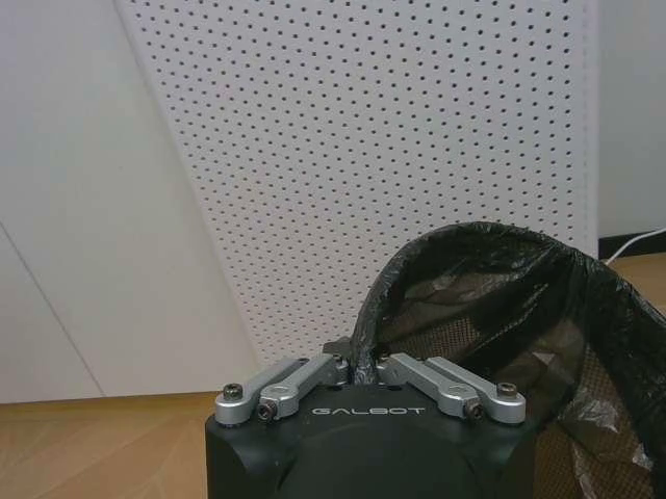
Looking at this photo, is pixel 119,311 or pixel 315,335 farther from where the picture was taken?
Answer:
It would be pixel 119,311.
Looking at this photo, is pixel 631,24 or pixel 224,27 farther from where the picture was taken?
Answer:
It would be pixel 631,24.
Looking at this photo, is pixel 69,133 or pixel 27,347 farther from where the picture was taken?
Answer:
It would be pixel 27,347.
